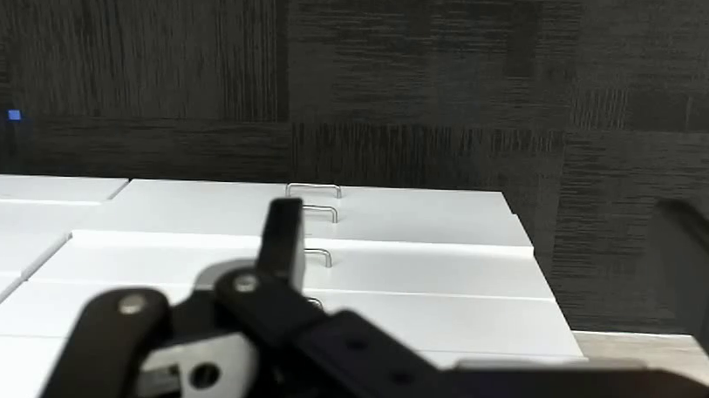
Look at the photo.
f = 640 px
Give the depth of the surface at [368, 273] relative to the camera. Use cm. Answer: Close to 102.0 centimeters.
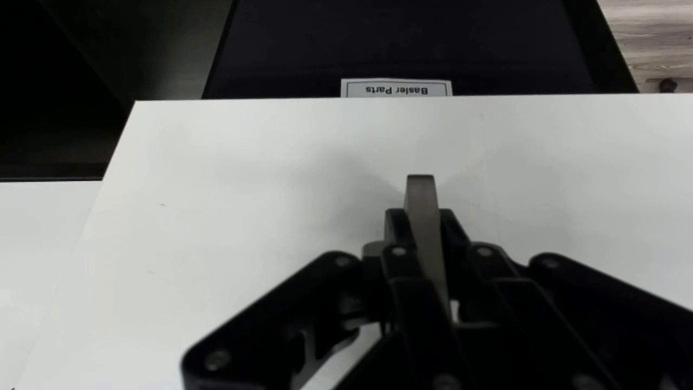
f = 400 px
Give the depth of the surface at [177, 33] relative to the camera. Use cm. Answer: Close to 63.4 centimeters.
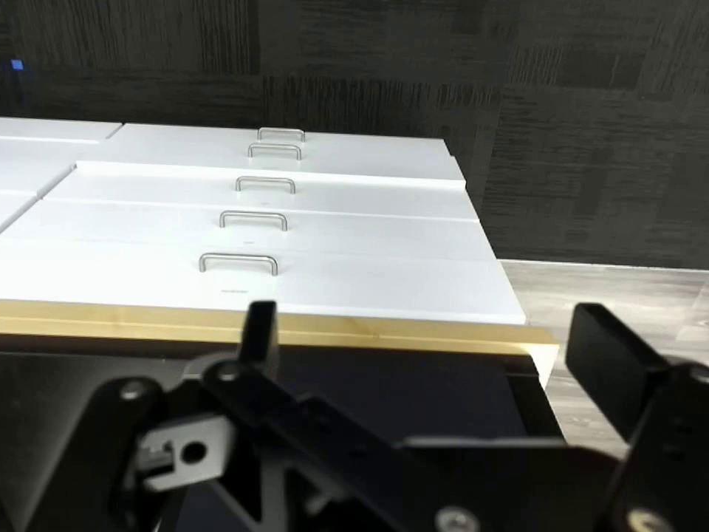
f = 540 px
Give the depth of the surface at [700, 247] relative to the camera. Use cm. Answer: Close to 167.9 centimeters.
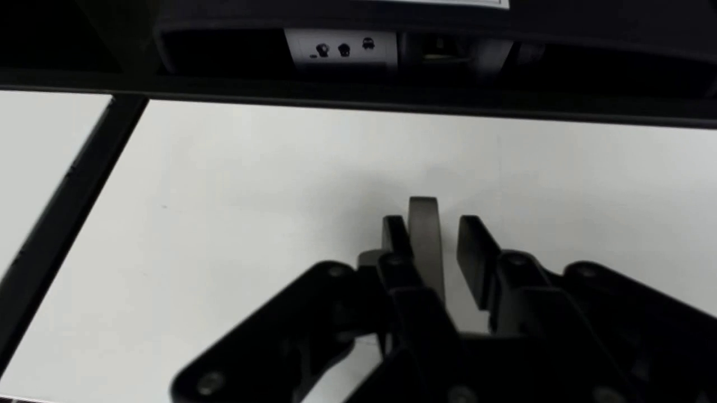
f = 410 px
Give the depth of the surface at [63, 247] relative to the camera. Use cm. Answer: Close to 21.0 centimeters.
